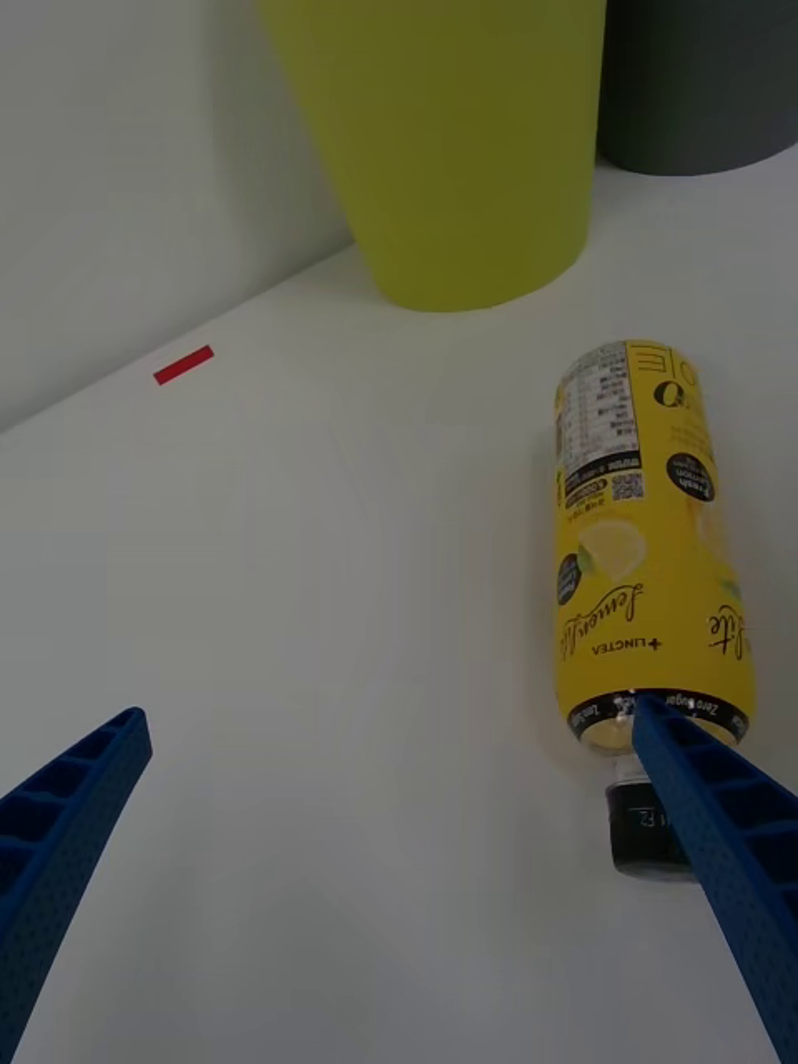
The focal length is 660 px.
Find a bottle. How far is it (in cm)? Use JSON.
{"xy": [649, 566], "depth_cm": 21.6}
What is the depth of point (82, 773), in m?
0.118
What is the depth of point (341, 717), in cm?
27.1
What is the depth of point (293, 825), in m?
0.249
